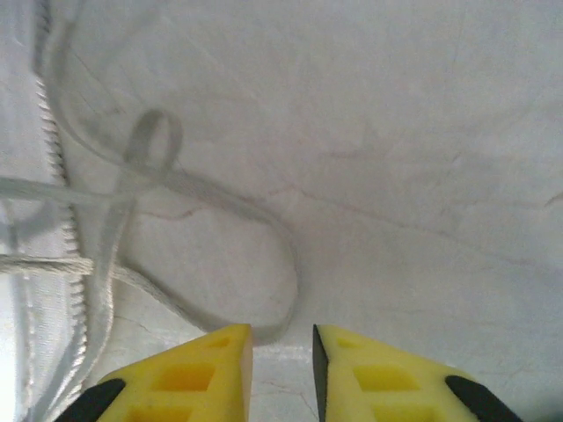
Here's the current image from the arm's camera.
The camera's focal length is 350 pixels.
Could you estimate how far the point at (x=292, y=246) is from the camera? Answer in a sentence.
From the lens, the point at (x=292, y=246) is about 0.139 m away.
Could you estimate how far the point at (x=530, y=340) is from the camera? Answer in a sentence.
From the lens, the point at (x=530, y=340) is about 0.126 m away.
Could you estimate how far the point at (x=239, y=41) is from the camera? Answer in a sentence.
From the lens, the point at (x=239, y=41) is about 0.135 m away.
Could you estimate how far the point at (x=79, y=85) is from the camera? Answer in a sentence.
From the lens, the point at (x=79, y=85) is about 0.149 m away.
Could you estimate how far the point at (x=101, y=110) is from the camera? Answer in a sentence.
From the lens, the point at (x=101, y=110) is about 0.149 m away.
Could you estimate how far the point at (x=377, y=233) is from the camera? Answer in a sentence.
From the lens, the point at (x=377, y=233) is about 0.132 m away.
